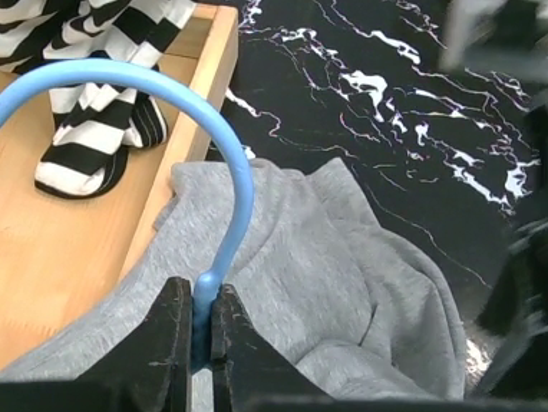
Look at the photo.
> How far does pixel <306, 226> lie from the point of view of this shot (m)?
0.358
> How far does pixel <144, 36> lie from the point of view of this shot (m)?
0.363
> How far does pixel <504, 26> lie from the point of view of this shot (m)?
0.176
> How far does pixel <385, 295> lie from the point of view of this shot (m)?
0.341
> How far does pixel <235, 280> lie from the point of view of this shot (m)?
0.307
